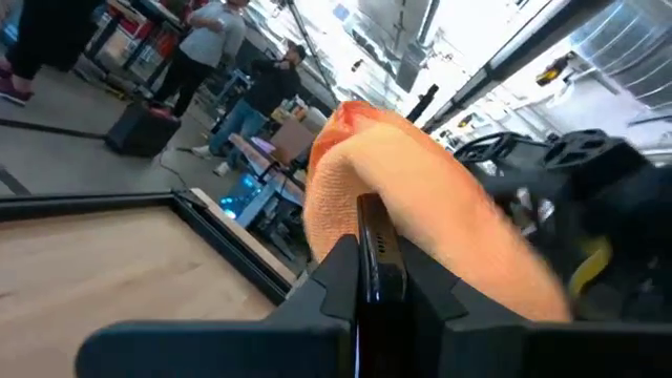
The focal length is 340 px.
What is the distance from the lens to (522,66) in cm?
276.9

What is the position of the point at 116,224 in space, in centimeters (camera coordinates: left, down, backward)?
(32.2, 4.7, -48.9)

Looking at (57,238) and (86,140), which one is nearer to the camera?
(57,238)

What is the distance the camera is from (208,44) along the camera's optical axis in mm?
2988

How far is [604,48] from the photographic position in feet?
7.970

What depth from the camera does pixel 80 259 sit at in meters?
0.388

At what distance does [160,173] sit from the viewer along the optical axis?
8.866 feet

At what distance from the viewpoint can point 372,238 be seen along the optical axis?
9.2 cm

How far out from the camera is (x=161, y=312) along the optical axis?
0.409 metres

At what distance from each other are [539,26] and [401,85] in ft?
9.334

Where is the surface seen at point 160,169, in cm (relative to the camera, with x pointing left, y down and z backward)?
(146.0, -18.2, -277.6)

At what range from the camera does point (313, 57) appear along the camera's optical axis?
4859 millimetres

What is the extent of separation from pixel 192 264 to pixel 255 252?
17.6cm

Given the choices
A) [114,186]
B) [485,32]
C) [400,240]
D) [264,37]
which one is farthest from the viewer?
[264,37]

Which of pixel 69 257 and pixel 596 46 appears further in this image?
pixel 596 46

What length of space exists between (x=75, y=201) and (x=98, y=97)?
11.128 feet

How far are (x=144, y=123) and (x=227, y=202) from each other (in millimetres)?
862

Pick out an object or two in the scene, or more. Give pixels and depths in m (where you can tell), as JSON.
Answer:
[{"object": "cloth", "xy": [421, 200]}, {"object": "thin black phone", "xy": [366, 214], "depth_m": 0.109}]
